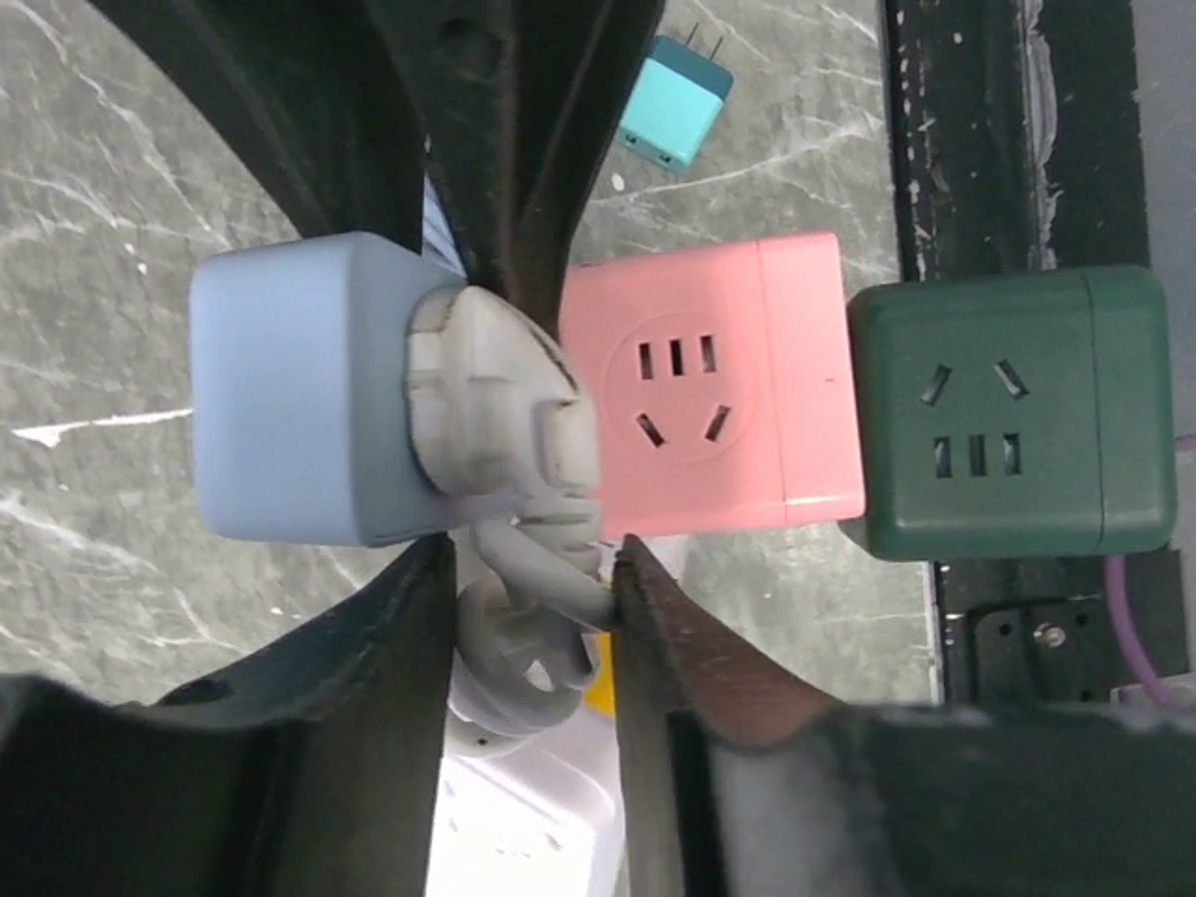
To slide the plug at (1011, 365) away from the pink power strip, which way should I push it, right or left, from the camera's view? right
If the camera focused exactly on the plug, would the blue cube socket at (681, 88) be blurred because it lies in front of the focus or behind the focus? behind the focus
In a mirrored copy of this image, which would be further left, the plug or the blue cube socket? the plug
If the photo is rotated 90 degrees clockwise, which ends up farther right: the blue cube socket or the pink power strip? the blue cube socket
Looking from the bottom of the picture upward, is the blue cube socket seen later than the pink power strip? yes
